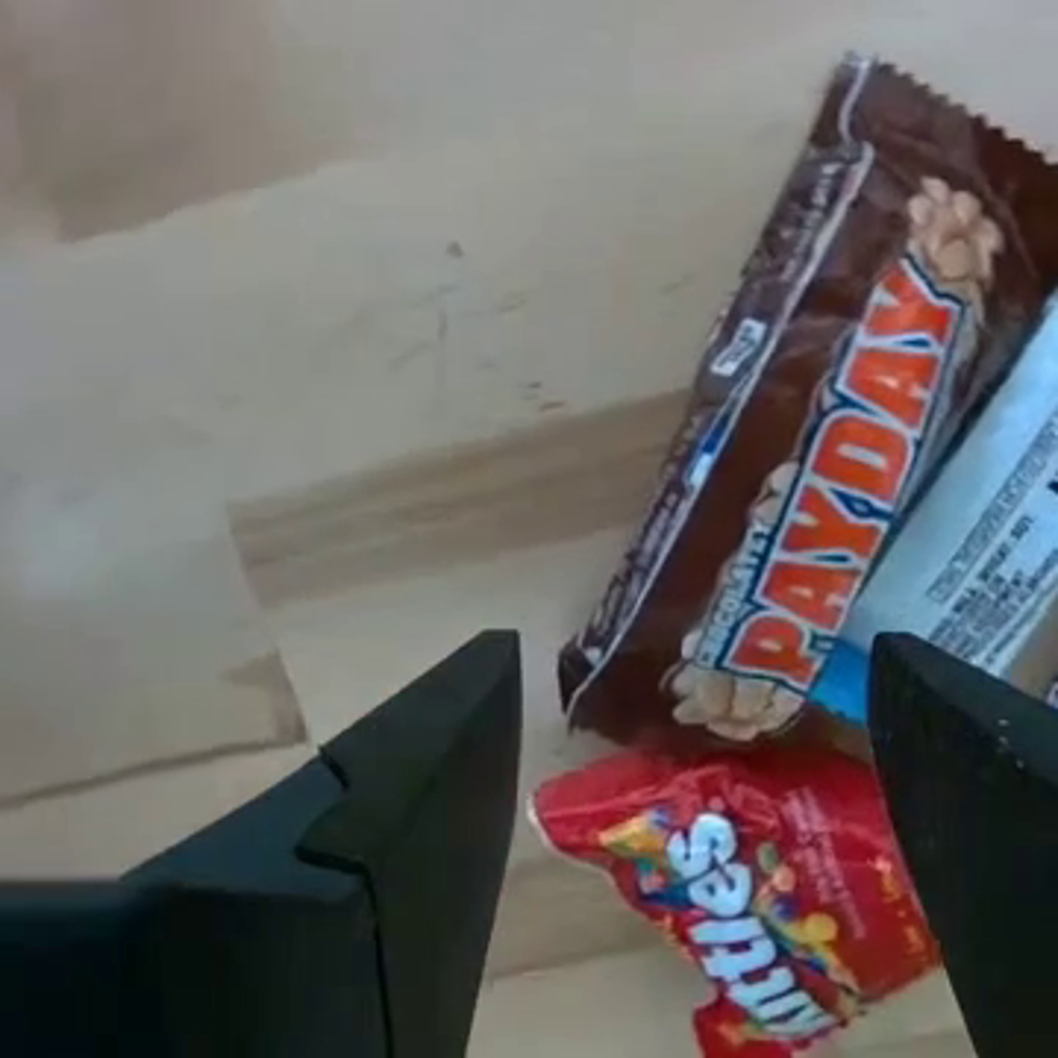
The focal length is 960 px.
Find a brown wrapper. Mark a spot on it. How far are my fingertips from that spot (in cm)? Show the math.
Where the fingertips would meet: pixel (721, 684), depth: about 10.9 cm
Brown wrapper: pixel (924, 236), depth: about 12.1 cm
Forward = object depth - fingertip depth = 12.1 - 10.9 = 1.2 cm
Right of the fingertips: about 2.7 cm
Down from the fingertips: about -5.5 cm
Total distance = sqrt(forward^2 + right^2 + down^2) = sqrt(1.2^2 + 2.7^2 + (-5.5)^2) = 6.2 cm
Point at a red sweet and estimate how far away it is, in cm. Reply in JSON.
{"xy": [742, 841], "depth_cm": 14.3}
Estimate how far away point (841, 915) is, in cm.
14.2
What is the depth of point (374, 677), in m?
0.162
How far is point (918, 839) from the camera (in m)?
0.092
